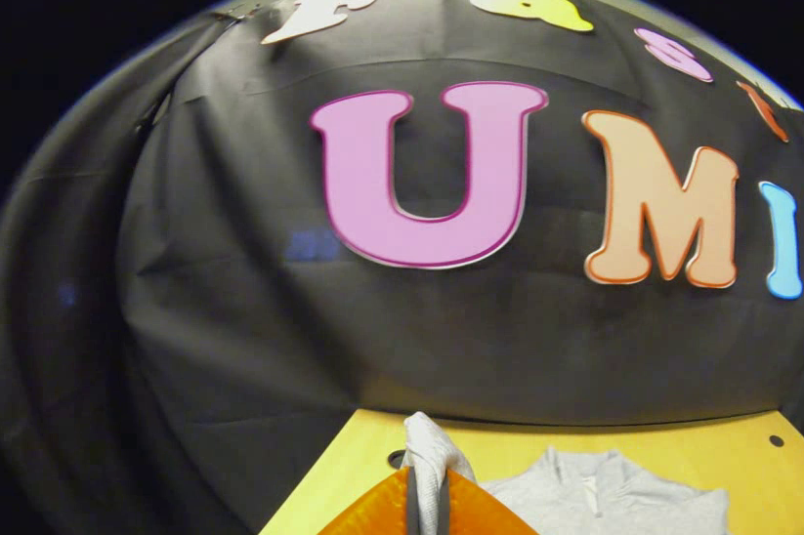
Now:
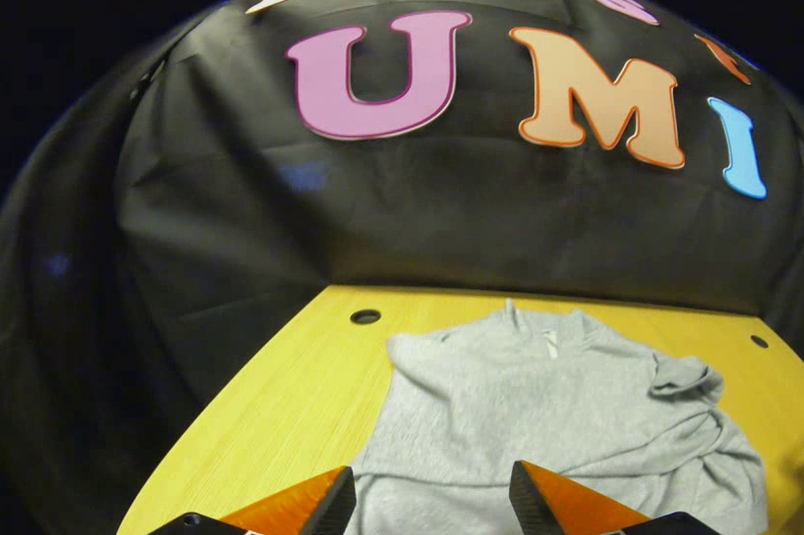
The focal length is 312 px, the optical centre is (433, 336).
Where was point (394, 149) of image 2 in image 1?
[441, 279]
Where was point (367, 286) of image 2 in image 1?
[399, 416]
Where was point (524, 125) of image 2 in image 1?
[591, 260]
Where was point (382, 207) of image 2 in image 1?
[423, 344]
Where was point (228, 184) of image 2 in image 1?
[246, 293]
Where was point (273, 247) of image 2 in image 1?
[299, 369]
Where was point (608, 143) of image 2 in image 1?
[670, 271]
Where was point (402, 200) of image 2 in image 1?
[447, 338]
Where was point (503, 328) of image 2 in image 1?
[547, 482]
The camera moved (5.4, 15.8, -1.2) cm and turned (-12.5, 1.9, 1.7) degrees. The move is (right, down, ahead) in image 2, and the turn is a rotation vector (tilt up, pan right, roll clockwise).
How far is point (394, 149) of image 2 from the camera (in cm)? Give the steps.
Same point in image 1: (441, 279)
Lens distortion: too large to triangulate
Depth: about 41.1 cm
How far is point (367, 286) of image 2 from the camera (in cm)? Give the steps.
Same point in image 1: (399, 416)
Lens distortion: too large to triangulate
Depth: about 60.9 cm
